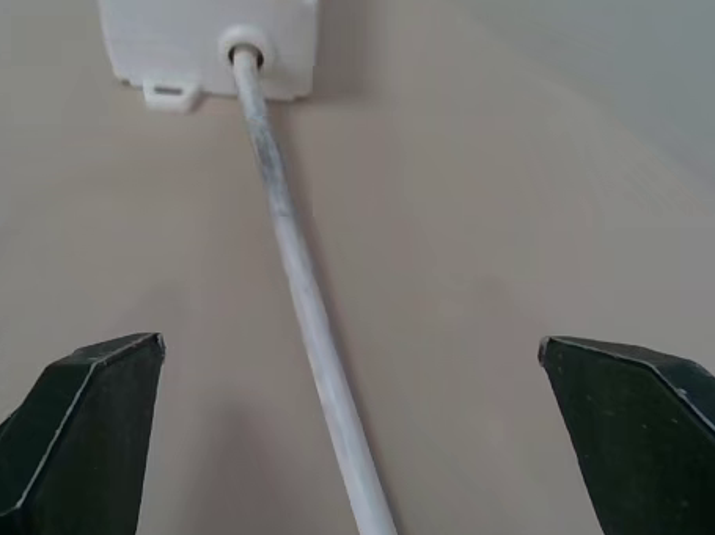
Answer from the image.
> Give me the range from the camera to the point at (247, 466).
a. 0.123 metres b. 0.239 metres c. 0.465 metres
a
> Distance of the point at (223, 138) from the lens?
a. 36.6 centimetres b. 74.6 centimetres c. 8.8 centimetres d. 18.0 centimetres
d
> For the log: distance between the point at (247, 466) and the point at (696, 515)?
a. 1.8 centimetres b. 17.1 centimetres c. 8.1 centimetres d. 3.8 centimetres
c
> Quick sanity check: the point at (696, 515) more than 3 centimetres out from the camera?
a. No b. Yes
b
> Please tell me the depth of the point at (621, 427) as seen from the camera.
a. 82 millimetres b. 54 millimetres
a
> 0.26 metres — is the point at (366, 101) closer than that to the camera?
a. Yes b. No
a
